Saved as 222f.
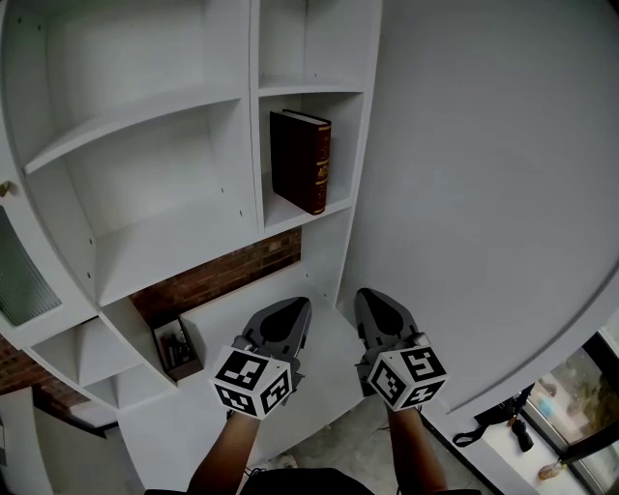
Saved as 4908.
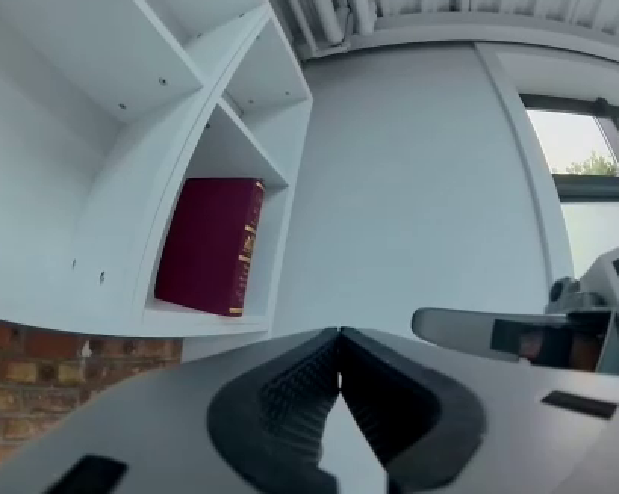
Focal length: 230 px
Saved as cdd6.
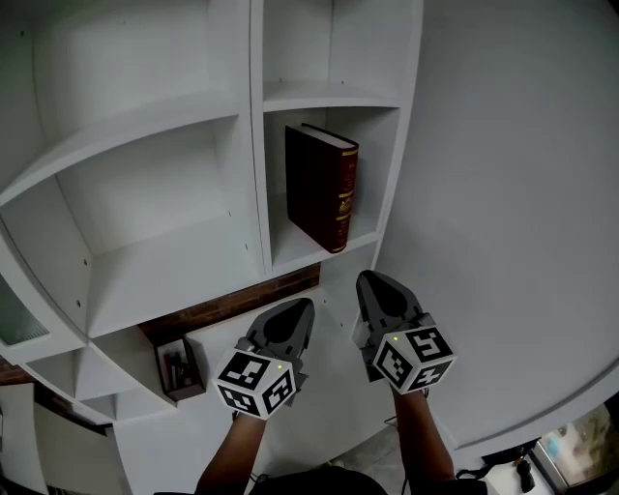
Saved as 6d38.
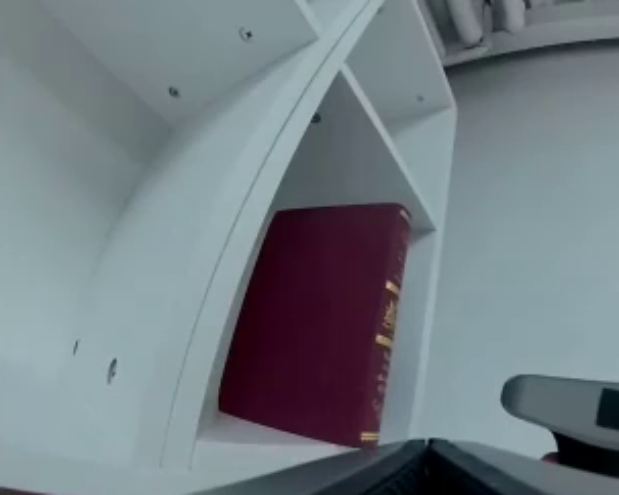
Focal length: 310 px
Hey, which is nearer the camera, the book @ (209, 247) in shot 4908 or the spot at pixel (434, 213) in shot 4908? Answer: book @ (209, 247) in shot 4908
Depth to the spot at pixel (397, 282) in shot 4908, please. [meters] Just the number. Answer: 0.685
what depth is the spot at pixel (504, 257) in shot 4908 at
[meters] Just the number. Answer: 0.566
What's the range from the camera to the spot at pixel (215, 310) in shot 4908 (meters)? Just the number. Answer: 0.329
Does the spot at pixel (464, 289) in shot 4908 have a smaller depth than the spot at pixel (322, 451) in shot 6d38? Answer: nope
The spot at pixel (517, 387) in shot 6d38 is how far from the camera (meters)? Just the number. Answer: 0.117
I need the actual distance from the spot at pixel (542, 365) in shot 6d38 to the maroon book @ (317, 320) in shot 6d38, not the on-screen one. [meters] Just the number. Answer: 0.518
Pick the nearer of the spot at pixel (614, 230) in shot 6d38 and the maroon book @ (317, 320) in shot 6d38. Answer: maroon book @ (317, 320) in shot 6d38
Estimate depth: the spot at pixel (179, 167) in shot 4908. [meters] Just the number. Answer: 0.253
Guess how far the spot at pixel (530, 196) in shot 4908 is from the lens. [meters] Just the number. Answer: 0.566
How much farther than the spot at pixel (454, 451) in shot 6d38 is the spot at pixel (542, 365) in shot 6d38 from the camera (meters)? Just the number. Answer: 0.387
